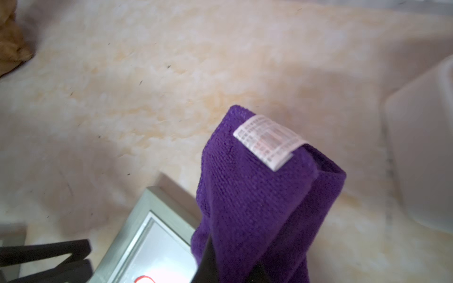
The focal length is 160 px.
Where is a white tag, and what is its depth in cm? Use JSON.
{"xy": [269, 139], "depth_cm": 7.0}
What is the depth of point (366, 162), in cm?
17.1
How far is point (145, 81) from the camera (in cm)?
24.9
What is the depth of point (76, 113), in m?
0.259
